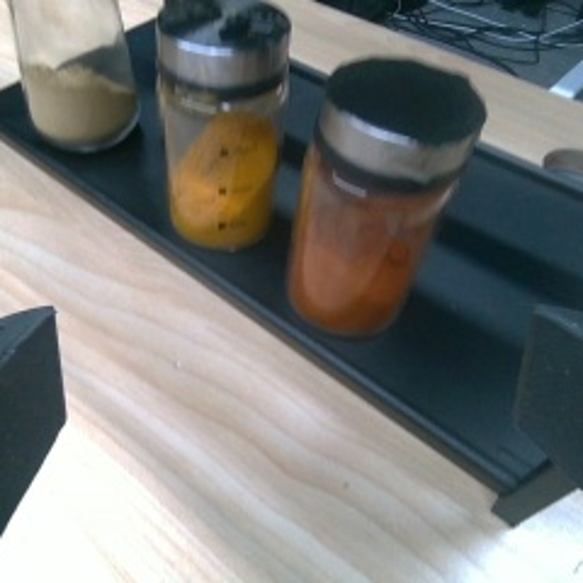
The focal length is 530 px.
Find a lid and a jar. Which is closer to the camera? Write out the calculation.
Lid: at (222, 37), depth ≈ 19.5 cm
Jar: at (399, 120), depth ≈ 16.1 cm
Comparison: 16.1 < 19.5
Closer: jar
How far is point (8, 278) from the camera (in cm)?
27.0
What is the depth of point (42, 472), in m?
0.20
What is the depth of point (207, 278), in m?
0.26
